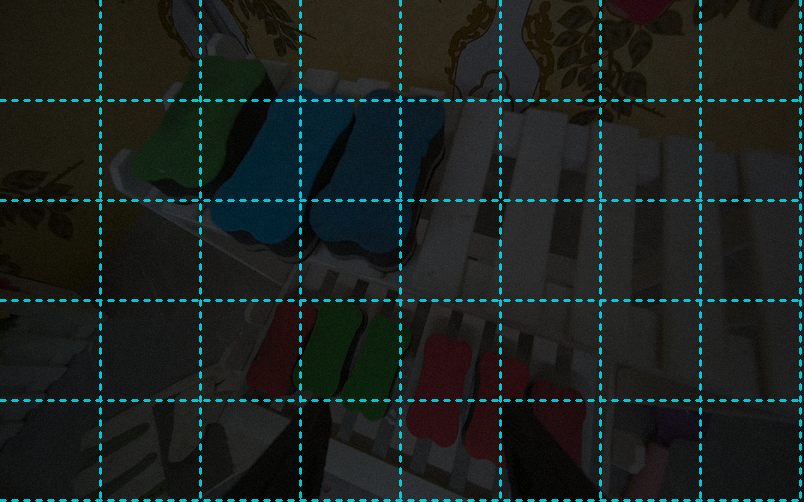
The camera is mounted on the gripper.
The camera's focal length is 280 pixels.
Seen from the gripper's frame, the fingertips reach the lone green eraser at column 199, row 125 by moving 3.7 inches to the left, 3.1 inches up and 2.9 inches forward.
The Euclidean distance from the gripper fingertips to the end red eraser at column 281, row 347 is 7.0 inches.
